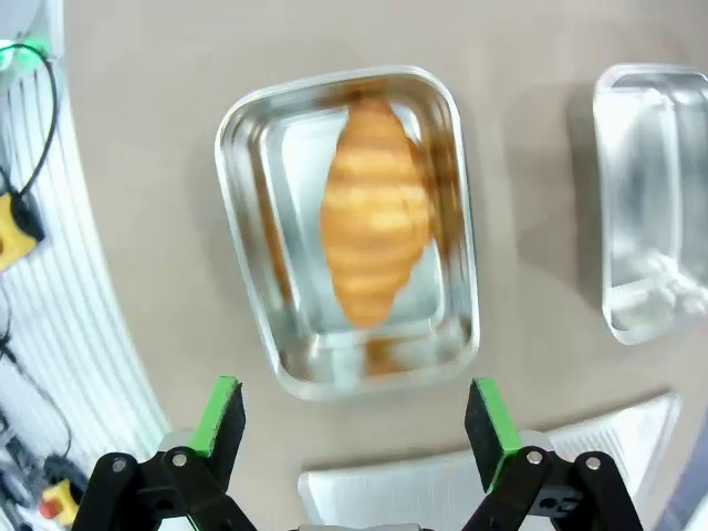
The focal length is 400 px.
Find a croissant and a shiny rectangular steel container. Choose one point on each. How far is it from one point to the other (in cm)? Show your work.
Croissant: pixel (374, 210), depth ≈ 21.7 cm
Shiny rectangular steel container: pixel (277, 137), depth ≈ 24.2 cm
Gap across the image ≈ 8.0 cm
Depth gap = 24.2 - 21.7 = 2.5 cm
Straight-line distance = sqrt(gap across the image^2 + depth gap^2) = sqrt(8.0^2 + 2.5^2) = 8.4 cm
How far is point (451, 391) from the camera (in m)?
0.311
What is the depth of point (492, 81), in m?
0.233
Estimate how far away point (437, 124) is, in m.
0.215
